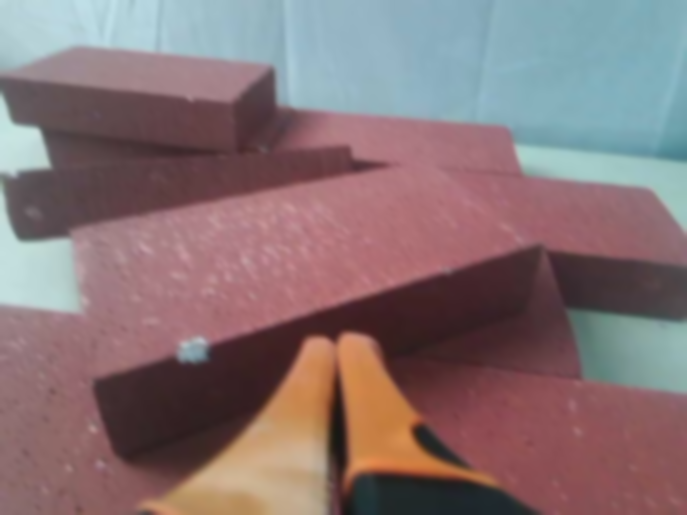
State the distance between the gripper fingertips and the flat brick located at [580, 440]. The flat brick located at [580, 440] is 18.6 cm away.
